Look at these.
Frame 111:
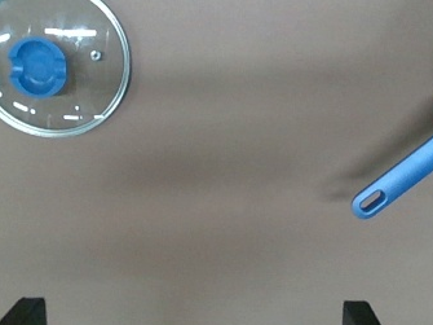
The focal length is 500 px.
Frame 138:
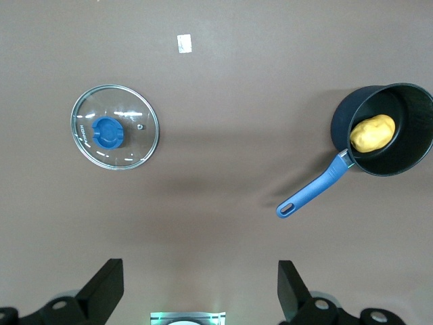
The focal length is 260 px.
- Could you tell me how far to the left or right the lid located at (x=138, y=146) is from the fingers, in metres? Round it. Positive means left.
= 0.15
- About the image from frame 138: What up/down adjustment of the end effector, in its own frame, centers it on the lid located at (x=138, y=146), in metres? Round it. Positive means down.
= -0.07
